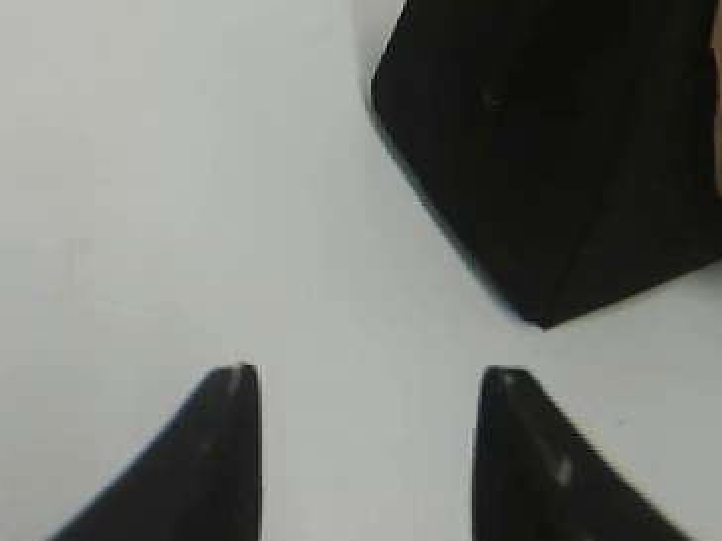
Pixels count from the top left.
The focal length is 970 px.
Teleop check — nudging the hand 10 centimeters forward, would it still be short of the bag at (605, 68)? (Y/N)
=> Y
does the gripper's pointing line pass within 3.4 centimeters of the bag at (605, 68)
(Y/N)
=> N
